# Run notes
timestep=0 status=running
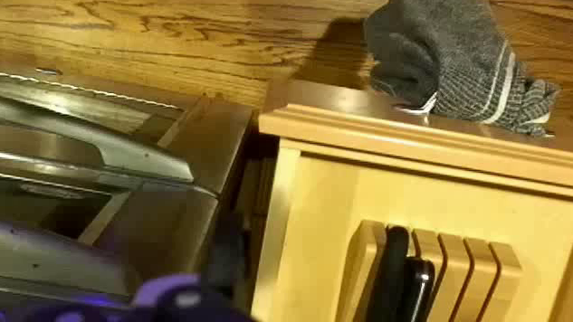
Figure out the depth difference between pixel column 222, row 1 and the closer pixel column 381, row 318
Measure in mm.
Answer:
712 mm, approximately.
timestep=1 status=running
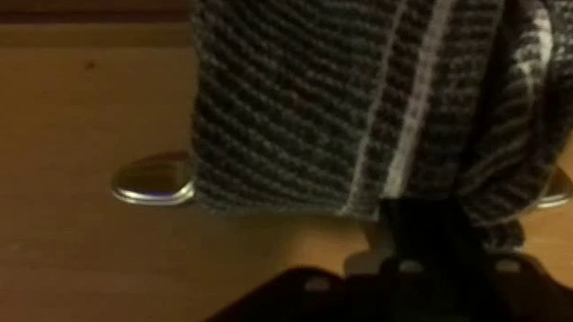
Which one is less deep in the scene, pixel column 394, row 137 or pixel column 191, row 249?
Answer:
Pixel column 394, row 137, it seems.
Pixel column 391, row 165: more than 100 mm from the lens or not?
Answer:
Yes.
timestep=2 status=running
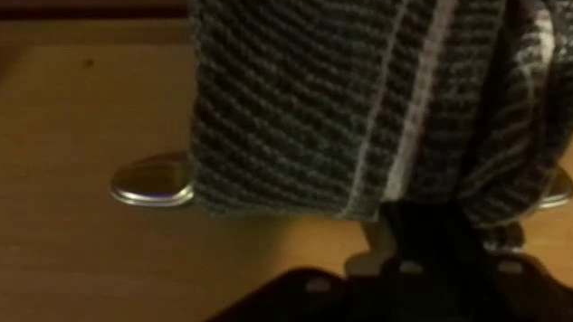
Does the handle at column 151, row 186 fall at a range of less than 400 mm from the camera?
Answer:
Yes.
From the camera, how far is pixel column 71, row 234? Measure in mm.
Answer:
Somewhere near 192 mm.
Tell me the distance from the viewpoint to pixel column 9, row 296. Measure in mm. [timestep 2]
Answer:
It's 181 mm away.
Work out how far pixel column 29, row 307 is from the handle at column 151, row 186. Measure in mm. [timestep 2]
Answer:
I get 47 mm.
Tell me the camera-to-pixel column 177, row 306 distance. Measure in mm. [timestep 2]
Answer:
Close to 178 mm.
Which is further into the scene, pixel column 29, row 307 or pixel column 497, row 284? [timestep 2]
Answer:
Pixel column 29, row 307 is further.
